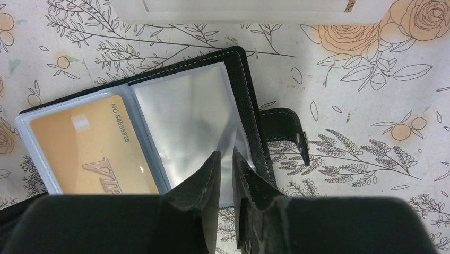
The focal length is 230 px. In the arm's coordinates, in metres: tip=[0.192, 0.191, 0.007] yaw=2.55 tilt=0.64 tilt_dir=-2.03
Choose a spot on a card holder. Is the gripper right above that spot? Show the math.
Card holder: at (183, 107)
Where the gripper would land: (226, 154)
Offset right in the image ≈ -0.026 m
Offset up in the image ≈ 0.034 m
Image right, in the arm's axes = (cos(yaw), sin(yaw)) = (cos(2.55), sin(2.55)) = (-0.830, 0.558)
Image up, in the arm's axes = (-sin(yaw), cos(yaw)) = (-0.558, -0.830)
Move = offset right * image right + offset up * image up = -0.026 * (-0.830, 0.558) + 0.034 * (-0.558, -0.830) = (0.003, -0.043) m
Goal = tip + move = (0.192, 0.191) + (0.003, -0.043) = (0.195, 0.148) m
Distance to move = sqrt(0.003^2 + (-0.043)^2) = 0.043 m
Lined up (within 0.02 m)? 0.043 >= 0.02, so no
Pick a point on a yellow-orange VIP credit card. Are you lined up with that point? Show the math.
Yellow-orange VIP credit card: at (85, 135)
Where the gripper would land: (226, 154)
Offset right in the image ≈ -0.085 m
Offset up in the image ≈ 0.019 m
Image right, in the arm's axes = (cos(yaw), sin(yaw)) = (cos(2.55), sin(2.55)) = (-0.830, 0.558)
Image up, in the arm's axes = (-sin(yaw), cos(yaw)) = (-0.558, -0.830)
Move = offset right * image right + offset up * image up = -0.085 * (-0.830, 0.558) + 0.019 * (-0.558, -0.830) = (0.060, -0.063) m
Goal = tip + move = (0.192, 0.191) + (0.060, -0.063) = (0.252, 0.128) m
Distance to move = sqrt(0.060^2 + (-0.063)^2) = 0.087 m
Lined up (within 0.02 m)? 0.087 >= 0.02, so no
